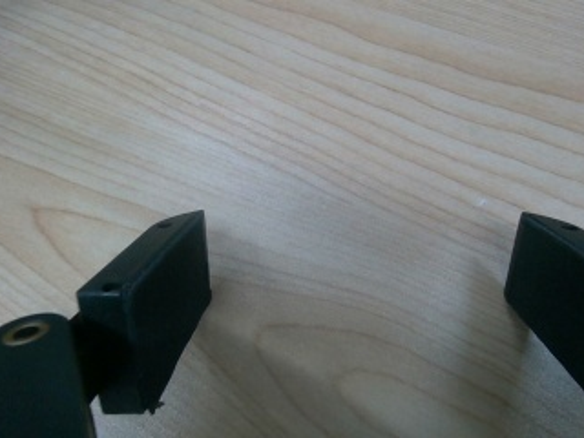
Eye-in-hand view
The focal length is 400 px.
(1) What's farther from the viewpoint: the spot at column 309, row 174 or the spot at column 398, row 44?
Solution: the spot at column 398, row 44
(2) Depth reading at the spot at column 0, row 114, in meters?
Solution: 0.141 meters
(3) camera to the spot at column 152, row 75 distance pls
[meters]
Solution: 0.144 meters
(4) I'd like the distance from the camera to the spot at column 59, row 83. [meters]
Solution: 0.146 meters
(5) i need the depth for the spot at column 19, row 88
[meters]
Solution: 0.146 meters
